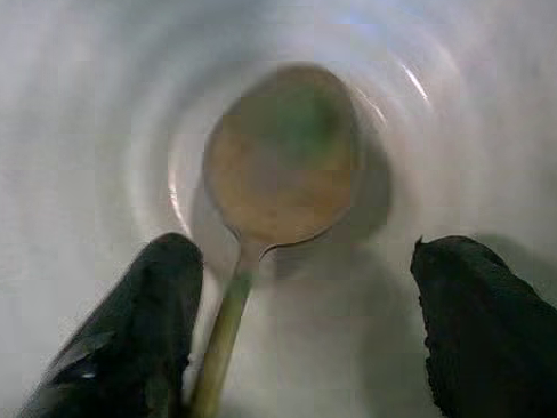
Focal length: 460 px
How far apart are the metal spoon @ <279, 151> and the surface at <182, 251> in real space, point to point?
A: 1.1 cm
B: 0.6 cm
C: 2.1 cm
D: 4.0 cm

D

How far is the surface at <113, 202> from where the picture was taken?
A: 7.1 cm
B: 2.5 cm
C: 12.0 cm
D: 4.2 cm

C

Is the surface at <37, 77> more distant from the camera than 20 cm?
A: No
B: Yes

A

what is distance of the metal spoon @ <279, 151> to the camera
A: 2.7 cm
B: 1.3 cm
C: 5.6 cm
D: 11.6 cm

D

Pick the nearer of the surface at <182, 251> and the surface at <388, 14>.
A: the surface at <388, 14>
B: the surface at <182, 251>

B

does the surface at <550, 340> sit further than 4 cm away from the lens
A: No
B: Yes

B

